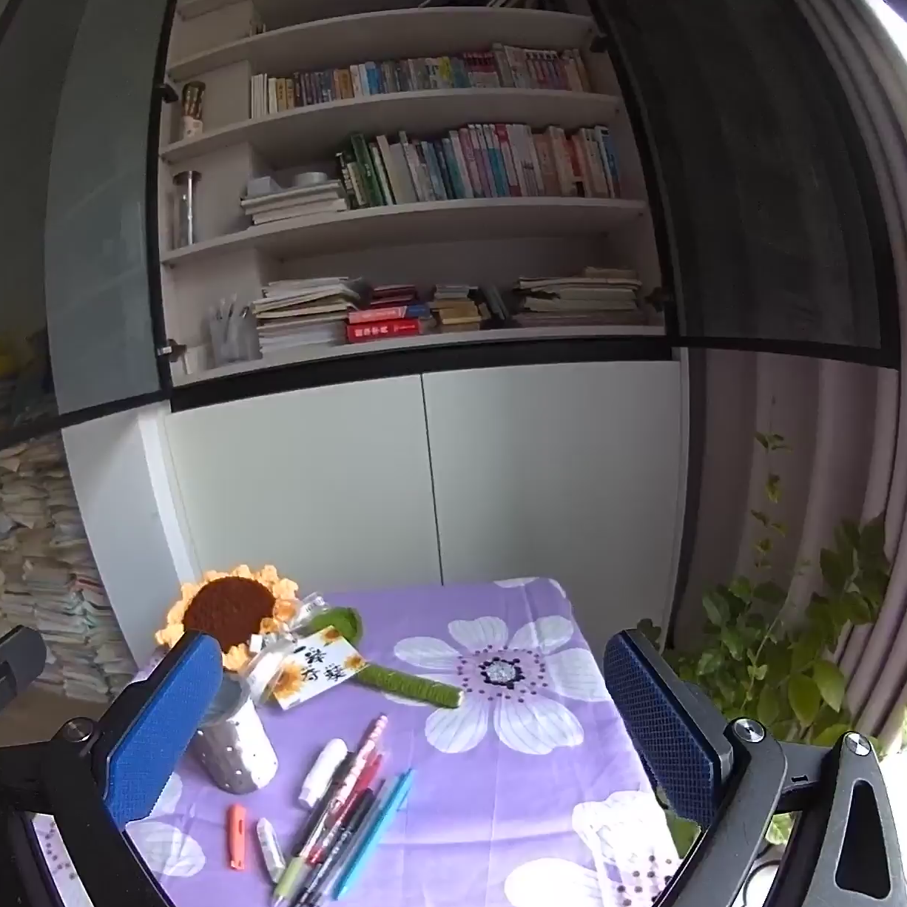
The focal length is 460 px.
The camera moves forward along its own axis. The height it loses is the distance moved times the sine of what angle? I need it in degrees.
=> 13°
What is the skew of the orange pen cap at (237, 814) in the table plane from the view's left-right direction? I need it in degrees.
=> 75°
